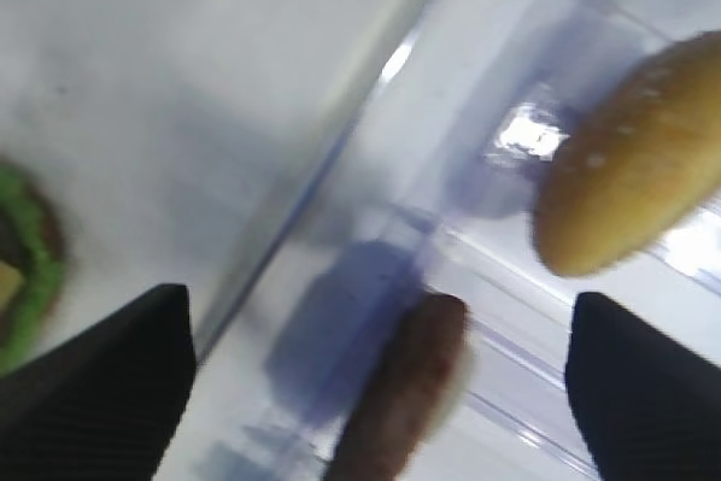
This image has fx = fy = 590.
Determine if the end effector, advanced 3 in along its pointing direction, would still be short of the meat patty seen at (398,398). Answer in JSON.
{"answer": false}

